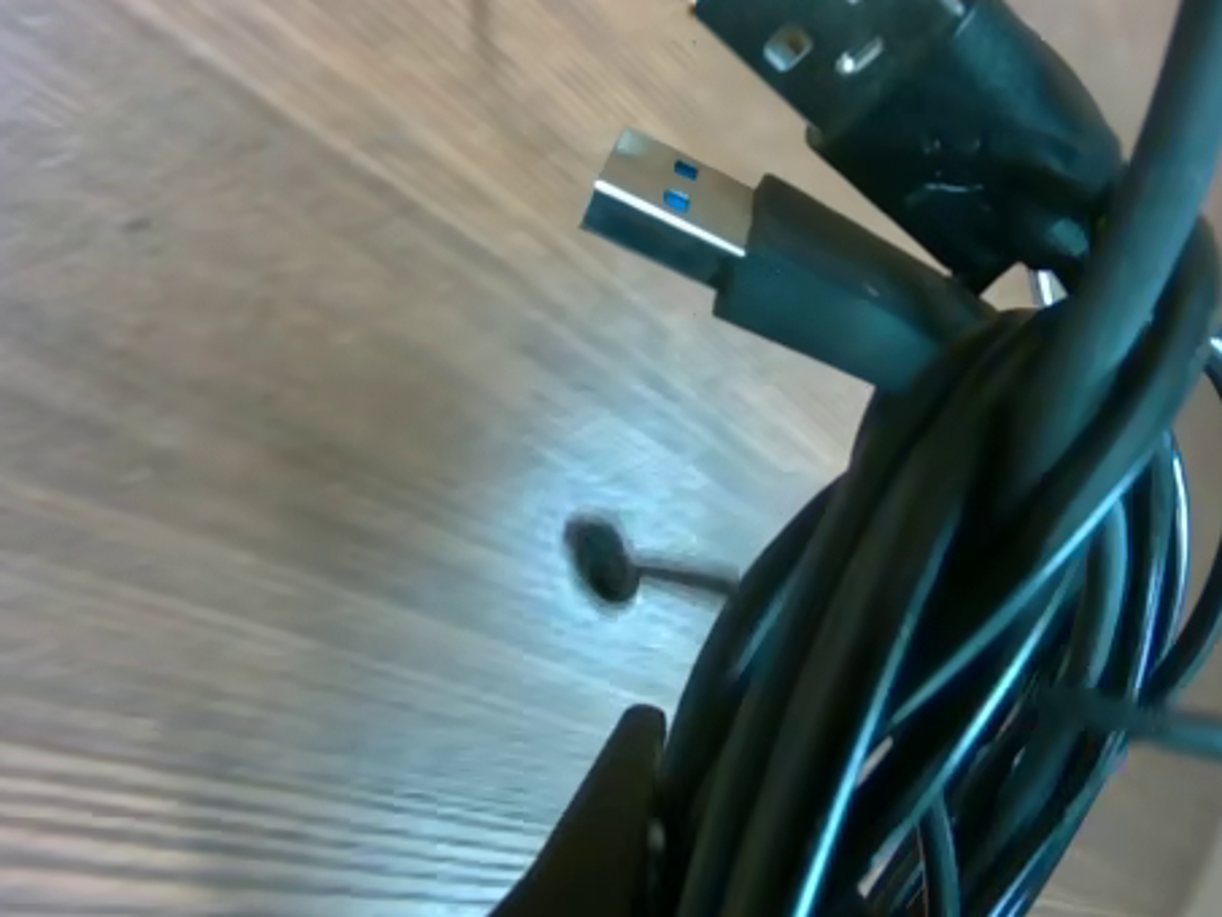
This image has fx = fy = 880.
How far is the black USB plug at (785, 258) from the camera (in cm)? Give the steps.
True span ≈ 1.6 cm
Edge pixels: (744, 328), (818, 203)
Span in pixels = √((818 - 744)² + (328 - 203)²) = 145 px
Depth = focal length × true span / span in pixels = 880 × 1.6 / 145 = 9.7 cm
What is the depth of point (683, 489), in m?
0.246
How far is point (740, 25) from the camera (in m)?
0.090
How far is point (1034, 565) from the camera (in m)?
0.074
